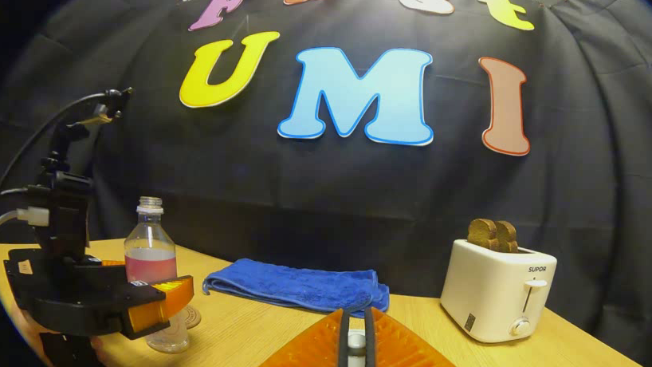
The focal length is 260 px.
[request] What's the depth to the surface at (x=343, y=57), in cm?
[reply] 59.9 centimeters.
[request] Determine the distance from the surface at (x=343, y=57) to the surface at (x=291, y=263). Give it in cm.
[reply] 60.5 centimeters.
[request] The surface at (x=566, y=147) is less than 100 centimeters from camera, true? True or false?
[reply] True.
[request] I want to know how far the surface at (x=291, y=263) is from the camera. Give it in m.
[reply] 0.569 meters.
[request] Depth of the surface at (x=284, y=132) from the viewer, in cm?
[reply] 59.1 centimeters.
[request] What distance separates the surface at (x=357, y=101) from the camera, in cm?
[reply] 57.2 centimeters.
